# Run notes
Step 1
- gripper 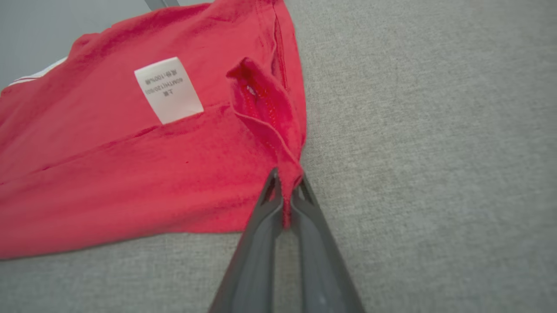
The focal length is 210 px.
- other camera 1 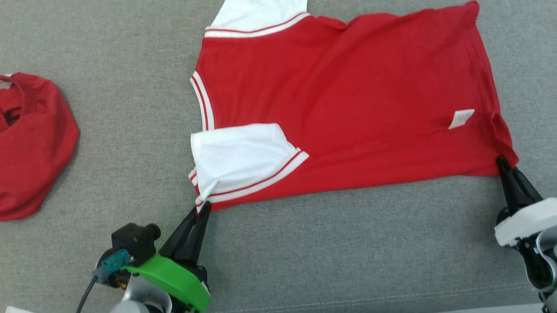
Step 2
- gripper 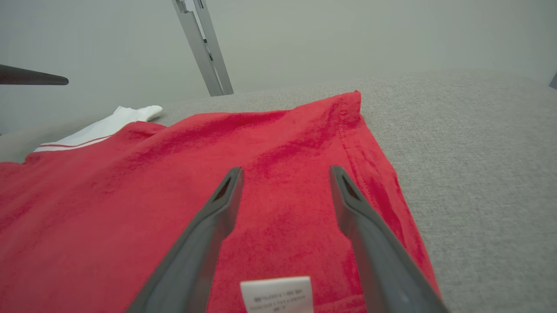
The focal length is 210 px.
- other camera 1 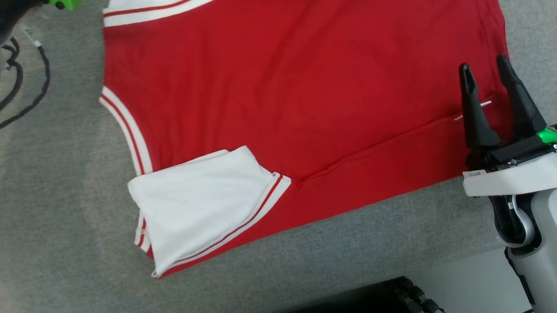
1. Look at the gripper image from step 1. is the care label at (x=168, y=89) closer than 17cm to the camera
yep
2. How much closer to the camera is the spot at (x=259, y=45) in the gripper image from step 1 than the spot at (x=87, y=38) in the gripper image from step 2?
41cm
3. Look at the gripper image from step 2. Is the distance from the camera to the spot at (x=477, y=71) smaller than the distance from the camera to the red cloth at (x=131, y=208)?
nope
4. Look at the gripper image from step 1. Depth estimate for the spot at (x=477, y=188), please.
around 9cm
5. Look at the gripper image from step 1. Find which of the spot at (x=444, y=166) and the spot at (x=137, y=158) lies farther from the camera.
the spot at (x=137, y=158)
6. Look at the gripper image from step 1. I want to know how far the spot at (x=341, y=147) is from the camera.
around 11cm
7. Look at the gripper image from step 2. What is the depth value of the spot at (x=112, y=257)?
around 14cm
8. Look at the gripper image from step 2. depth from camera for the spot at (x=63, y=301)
around 13cm
